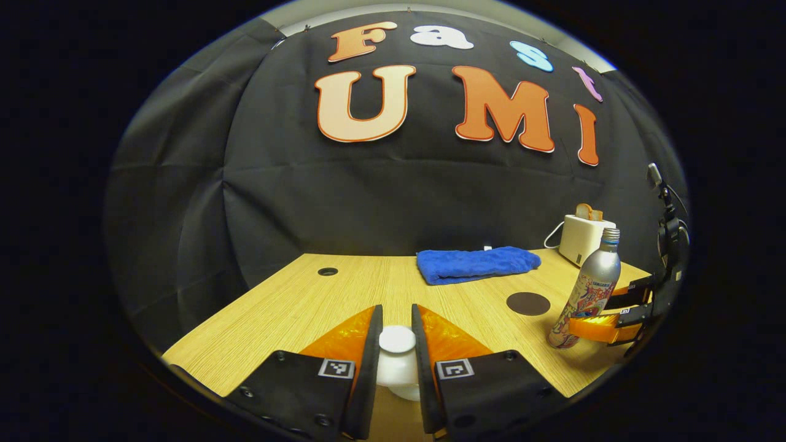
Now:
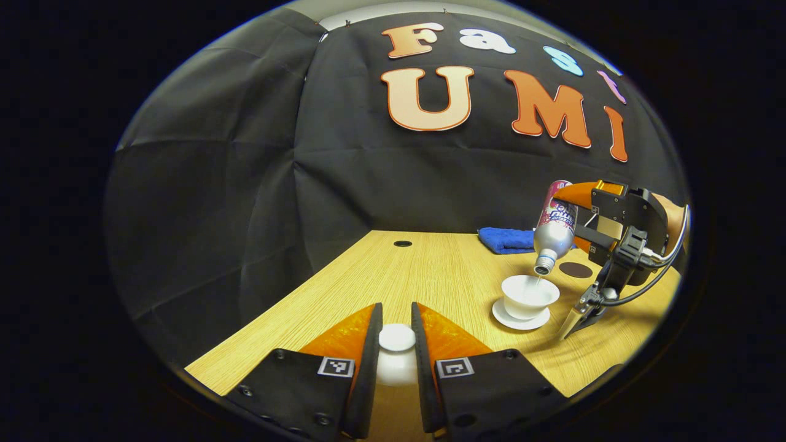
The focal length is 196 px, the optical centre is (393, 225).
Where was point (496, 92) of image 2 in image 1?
[440, 92]
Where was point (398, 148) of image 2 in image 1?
[324, 163]
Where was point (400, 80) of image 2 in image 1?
[333, 85]
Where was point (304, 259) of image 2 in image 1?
[239, 283]
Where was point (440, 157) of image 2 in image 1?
[369, 171]
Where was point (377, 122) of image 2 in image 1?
[307, 134]
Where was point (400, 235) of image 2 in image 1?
[331, 259]
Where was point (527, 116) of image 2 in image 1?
[475, 118]
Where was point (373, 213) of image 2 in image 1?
[302, 235]
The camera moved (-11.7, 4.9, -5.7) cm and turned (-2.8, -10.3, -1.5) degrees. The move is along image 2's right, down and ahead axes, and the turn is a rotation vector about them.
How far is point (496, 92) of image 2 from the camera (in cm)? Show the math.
In image 1: (440, 92)
Lens distortion: too large to triangulate
Depth ≈ 44.2 cm
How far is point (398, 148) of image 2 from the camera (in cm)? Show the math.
In image 1: (324, 163)
Lens distortion: too large to triangulate
Depth ≈ 59.2 cm
